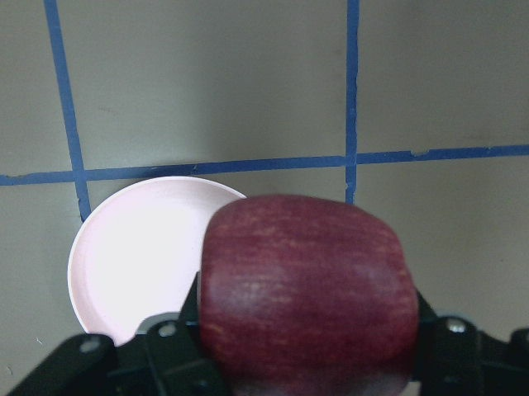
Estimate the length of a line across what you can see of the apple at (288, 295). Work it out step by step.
True size ≈ 6.8 cm
Edges: (199, 295), (416, 295)
Size in pixels = 416 - 199 = 217 px
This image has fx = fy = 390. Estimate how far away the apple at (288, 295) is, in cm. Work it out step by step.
Distance = focal length * true size / size in pixels = 390 * 6.8 / 217 = 12.2 cm
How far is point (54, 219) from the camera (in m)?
0.352
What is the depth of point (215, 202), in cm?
34.2
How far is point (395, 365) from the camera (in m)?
0.116
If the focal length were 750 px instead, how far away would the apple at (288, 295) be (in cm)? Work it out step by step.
Distance = focal length * true size / size in pixels = 750 * 6.8 / 217 = 23.5 cm
